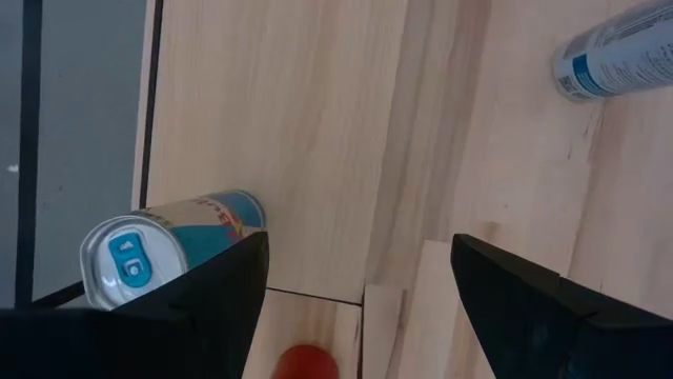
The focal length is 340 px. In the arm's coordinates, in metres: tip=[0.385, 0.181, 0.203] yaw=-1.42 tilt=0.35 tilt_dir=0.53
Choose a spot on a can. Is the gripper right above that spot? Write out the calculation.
Can: pixel (150, 243)
Where the gripper would land: (381, 207)
Error right in the picture ~ -0.100 m
Error up in the picture ~ -0.005 m
Picture right, in the arm's axes = (cos(yaw), sin(yaw)) = (cos(-1.42), sin(-1.42)) = (0.150, -0.989)
Picture up, in the arm's axes = (-sin(yaw), cos(yaw)) = (0.989, 0.150)
Move = error right * picture right + error up * picture up = -0.100 * (0.150, -0.989) + (-0.005) * (0.989, 0.150) = (-0.020, 0.098) m
Goal = tip + move = (0.385, 0.181) + (-0.020, 0.098) = (0.365, 0.279) m
Length of the move = sqrt((-0.020)**2 + 0.098**2) = 0.100 m
Lined up (within 0.02 m)? 0.100 >= 0.02, so no
